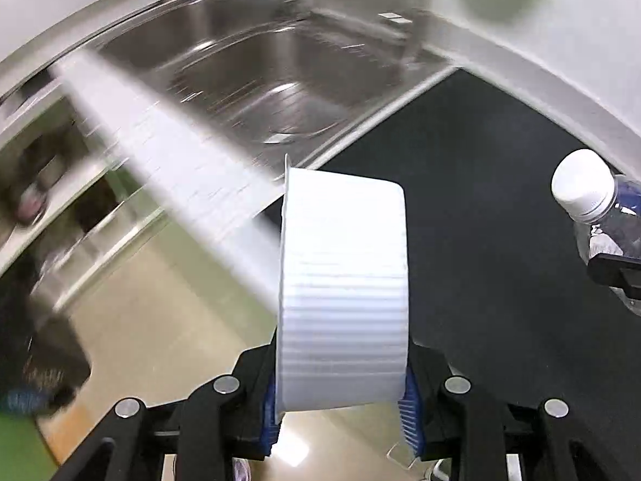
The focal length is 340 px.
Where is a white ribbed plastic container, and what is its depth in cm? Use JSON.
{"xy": [343, 296], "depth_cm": 9.0}
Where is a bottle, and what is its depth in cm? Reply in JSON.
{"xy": [618, 215], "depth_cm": 12.7}
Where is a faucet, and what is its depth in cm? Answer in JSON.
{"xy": [415, 28], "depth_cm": 44.3}
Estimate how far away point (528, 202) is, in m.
0.336
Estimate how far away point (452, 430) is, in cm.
6.7
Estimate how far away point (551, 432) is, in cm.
5.5
